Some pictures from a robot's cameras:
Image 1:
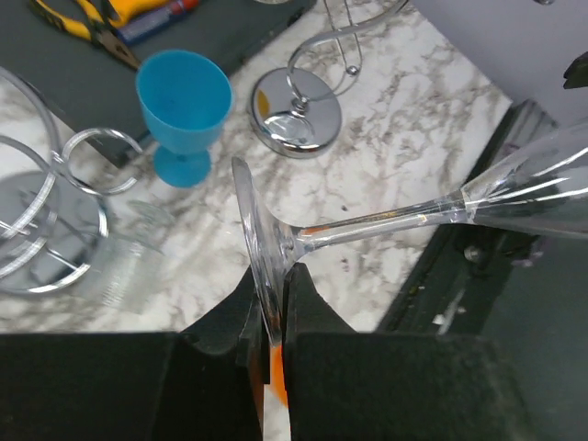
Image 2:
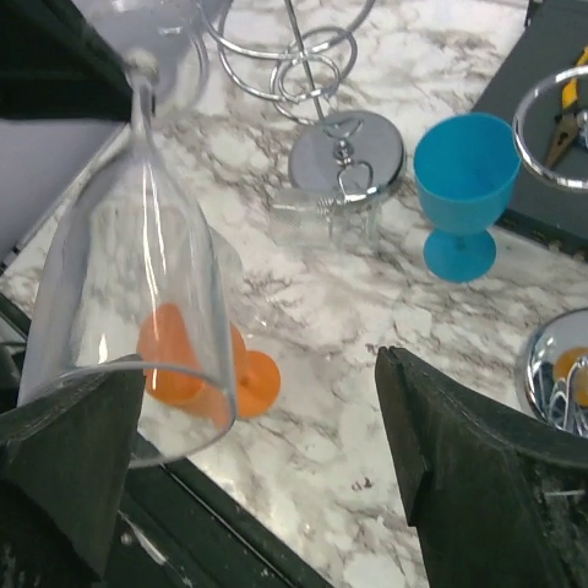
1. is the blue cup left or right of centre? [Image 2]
Right
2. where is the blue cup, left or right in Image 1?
Left
